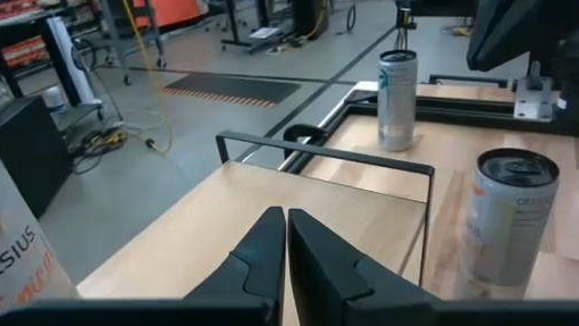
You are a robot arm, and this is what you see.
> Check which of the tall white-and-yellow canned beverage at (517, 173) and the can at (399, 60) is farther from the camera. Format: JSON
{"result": "can"}
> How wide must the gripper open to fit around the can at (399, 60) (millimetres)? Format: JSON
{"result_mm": 54}
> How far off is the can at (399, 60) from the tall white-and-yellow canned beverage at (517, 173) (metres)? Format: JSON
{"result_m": 0.302}
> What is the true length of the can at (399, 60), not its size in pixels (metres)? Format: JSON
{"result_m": 0.159}
